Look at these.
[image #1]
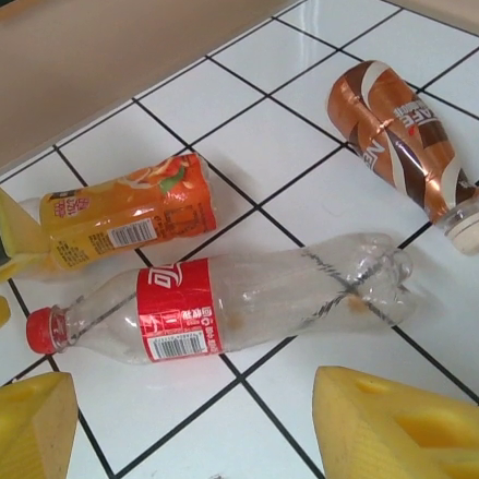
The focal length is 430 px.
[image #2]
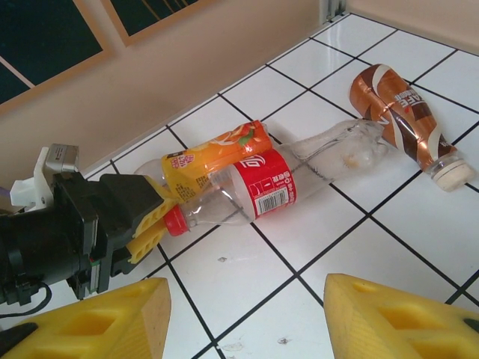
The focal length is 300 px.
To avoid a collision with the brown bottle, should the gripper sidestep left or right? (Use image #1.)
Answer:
Left
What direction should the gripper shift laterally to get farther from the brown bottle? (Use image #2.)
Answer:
Left
